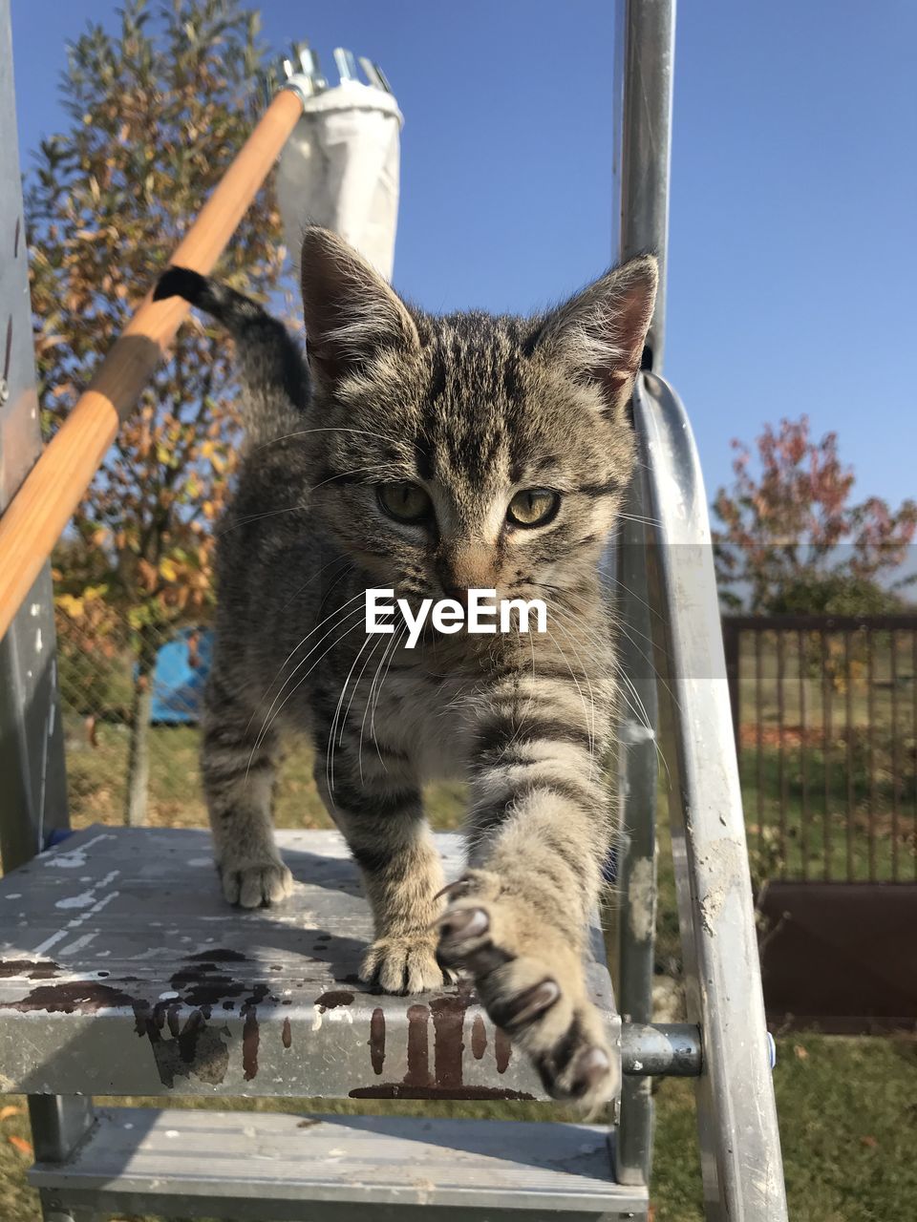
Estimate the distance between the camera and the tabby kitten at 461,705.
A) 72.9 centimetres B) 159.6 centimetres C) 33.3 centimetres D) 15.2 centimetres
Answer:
C
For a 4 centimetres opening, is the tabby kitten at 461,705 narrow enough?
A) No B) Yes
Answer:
A
